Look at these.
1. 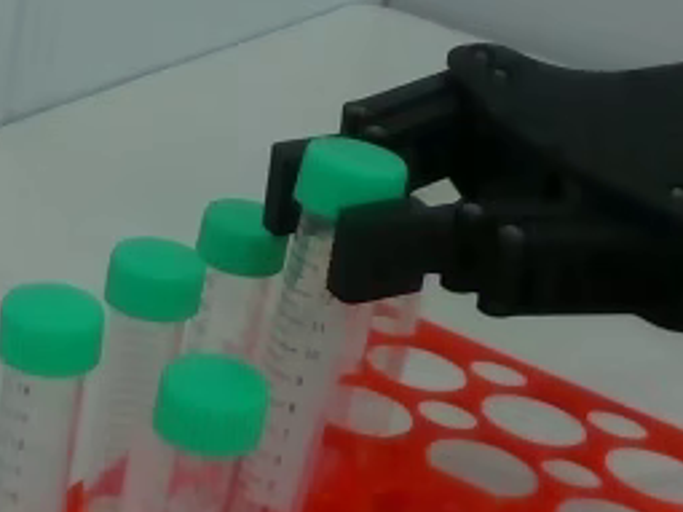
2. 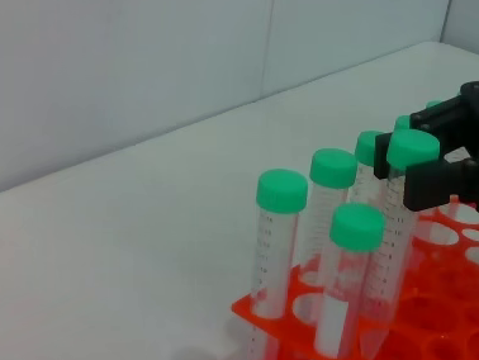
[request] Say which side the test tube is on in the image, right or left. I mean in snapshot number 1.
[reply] left
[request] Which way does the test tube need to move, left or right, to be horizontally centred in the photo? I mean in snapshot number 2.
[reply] left
